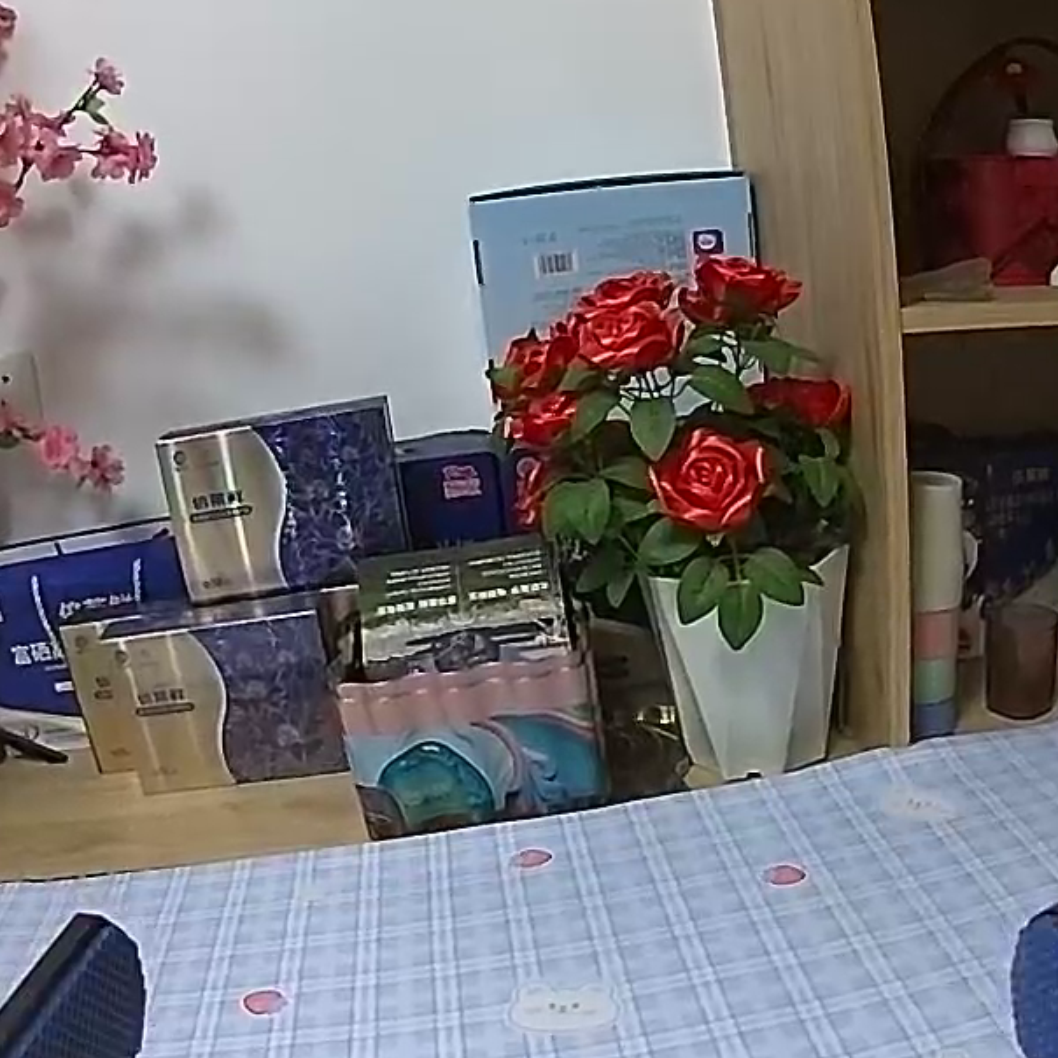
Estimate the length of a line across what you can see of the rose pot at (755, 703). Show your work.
Real span ≈ 13.6 cm
Edge pixels: (672, 681), (836, 655)
Span in pixels = √((836 - 672)² + (681 - 655)²) = 166 px
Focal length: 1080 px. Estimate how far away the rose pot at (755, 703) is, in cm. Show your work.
Distance = focal length × real span / span in pixels = 1080 × 13.6 / 166 = 88.5 cm
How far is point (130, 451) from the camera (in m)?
1.089
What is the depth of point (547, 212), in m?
0.970
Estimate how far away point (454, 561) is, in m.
0.971
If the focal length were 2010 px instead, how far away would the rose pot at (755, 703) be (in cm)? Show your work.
Distance = focal length × real span / span in pixels = 2010 × 13.6 / 166 = 164.7 cm
